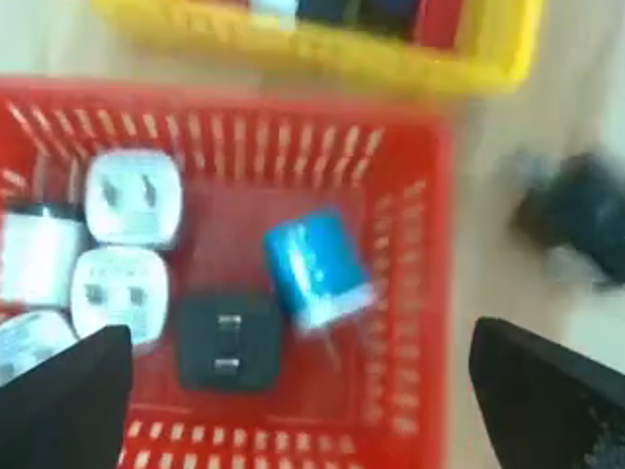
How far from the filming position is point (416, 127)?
0.18 m

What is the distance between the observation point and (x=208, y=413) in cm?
21.9

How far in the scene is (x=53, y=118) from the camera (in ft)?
0.63

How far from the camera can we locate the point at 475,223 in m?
0.24

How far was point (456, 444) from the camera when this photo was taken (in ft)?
0.75

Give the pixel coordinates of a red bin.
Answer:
(151, 387)

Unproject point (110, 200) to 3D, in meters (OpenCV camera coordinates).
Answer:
(-0.064, -0.011, 0.193)

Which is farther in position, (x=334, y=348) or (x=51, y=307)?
(x=334, y=348)

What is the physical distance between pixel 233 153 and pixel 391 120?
0.06 meters

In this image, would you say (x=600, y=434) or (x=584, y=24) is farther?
(x=584, y=24)

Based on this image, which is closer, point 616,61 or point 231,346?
point 231,346

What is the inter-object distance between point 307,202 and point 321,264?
4.0 centimetres

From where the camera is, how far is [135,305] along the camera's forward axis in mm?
191

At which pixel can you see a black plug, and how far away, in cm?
(225, 344), 18.6 cm

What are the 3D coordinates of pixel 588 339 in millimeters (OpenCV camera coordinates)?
(100, 38, 240)

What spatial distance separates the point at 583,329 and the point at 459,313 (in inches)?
1.79

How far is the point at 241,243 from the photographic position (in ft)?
0.76

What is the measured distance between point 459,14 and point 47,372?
0.596 ft

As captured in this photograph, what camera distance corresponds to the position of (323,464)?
19.1 centimetres
